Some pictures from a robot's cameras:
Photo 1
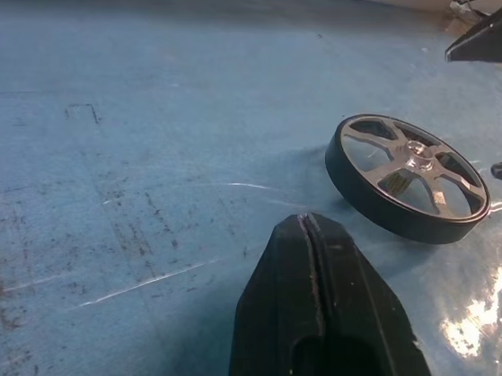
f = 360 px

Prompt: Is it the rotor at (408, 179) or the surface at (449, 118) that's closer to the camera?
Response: I'd say the rotor at (408, 179).

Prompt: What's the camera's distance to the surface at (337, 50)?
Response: That's 0.353 metres.

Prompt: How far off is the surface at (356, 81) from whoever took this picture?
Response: 0.307 metres from the camera.

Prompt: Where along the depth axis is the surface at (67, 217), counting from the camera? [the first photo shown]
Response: That's 0.127 metres.

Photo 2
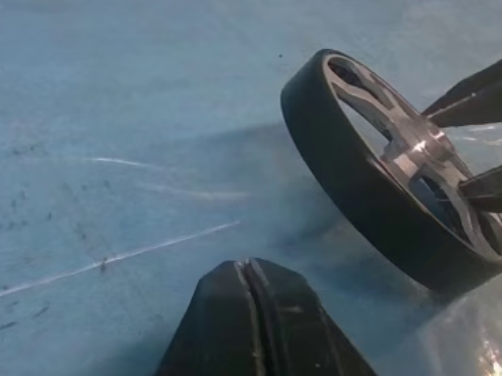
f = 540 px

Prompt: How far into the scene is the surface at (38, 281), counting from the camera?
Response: It's 0.111 metres away.

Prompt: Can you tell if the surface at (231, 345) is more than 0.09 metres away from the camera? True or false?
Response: False

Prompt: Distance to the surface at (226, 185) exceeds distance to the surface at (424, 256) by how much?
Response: Around 0.025 metres, I think.

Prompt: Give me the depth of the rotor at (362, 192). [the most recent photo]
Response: About 0.133 metres from the camera.

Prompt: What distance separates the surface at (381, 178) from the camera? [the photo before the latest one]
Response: About 0.159 metres from the camera.

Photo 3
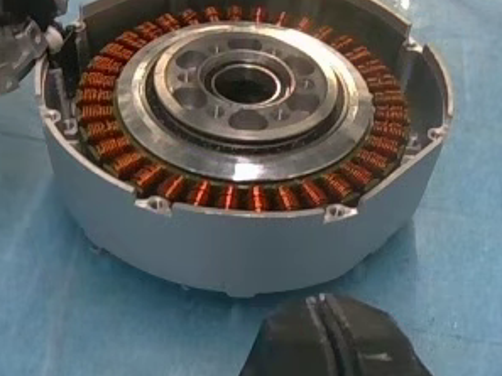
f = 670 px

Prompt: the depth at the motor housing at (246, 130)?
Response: Its depth is about 0.148 metres.

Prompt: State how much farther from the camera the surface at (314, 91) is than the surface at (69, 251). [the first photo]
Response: 0.148 metres behind.

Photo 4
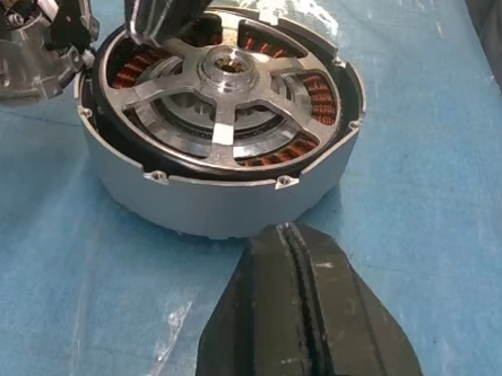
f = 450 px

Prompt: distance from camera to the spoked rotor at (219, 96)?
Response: Looks like 0.138 metres.

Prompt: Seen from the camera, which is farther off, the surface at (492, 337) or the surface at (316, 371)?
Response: The surface at (492, 337) lies farther out.

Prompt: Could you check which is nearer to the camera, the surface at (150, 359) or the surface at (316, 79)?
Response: The surface at (150, 359), I think.

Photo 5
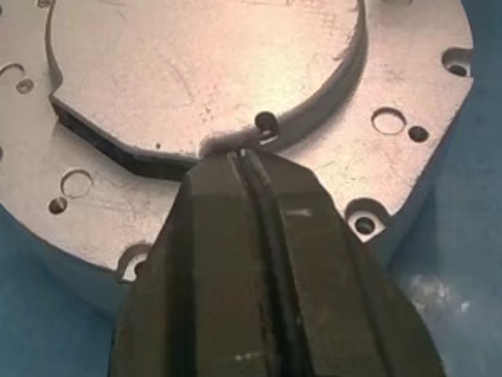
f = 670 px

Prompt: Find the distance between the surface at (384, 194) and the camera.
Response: Depth: 0.108 metres.

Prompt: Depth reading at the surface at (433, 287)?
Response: Depth: 0.134 metres.

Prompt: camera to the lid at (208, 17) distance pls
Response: 0.117 metres or so.

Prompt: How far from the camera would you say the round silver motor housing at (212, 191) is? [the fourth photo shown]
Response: Roughly 0.122 metres from the viewpoint.

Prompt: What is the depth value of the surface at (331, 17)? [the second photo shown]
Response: Estimated at 0.308 metres.

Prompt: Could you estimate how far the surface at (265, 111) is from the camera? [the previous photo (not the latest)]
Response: The depth is 0.143 metres.

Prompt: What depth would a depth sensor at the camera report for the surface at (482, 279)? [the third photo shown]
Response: The depth is 0.160 metres.

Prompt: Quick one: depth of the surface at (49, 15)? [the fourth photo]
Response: 0.132 metres, roughly.

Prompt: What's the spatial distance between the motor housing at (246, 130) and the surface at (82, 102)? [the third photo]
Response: That's roughly 0.038 metres.

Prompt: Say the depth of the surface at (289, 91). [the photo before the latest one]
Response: Estimated at 0.153 metres.

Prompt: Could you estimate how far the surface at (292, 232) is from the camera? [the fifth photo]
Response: It's roughly 0.074 metres from the lens.

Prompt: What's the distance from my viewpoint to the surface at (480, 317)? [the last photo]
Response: Its depth is about 0.131 metres.

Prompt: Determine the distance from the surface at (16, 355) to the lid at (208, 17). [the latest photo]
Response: 0.075 metres

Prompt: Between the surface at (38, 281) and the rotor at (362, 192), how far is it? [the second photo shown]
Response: It's about 0.078 metres.

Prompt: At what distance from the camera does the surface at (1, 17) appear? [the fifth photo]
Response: I'd estimate 0.128 metres.

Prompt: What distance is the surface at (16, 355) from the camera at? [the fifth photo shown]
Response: That's 0.128 metres.

